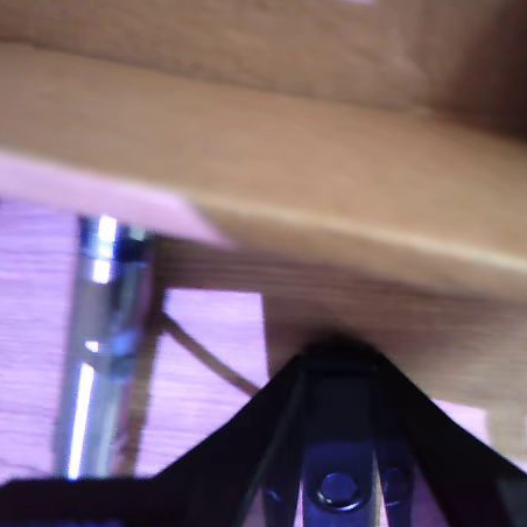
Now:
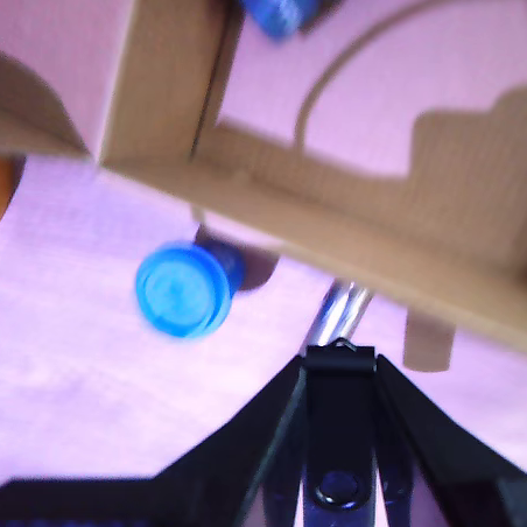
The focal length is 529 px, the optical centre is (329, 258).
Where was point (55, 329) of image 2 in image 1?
out of view
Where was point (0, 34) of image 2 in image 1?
out of view
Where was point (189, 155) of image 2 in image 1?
out of view
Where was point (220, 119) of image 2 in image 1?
out of view
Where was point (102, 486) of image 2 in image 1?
on the gripper
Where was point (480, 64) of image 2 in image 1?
out of view
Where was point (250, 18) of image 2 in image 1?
out of view
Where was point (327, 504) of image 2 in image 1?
moved
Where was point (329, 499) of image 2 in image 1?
moved
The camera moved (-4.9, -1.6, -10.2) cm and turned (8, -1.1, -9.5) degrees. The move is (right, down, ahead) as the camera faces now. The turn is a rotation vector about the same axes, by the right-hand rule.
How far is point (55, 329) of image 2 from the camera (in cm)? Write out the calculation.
In image 1: out of view, so can't triangulate
Depth ≈ 25.9 cm
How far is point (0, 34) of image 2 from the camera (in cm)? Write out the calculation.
In image 1: out of view, so can't triangulate
Depth ≈ 17.2 cm
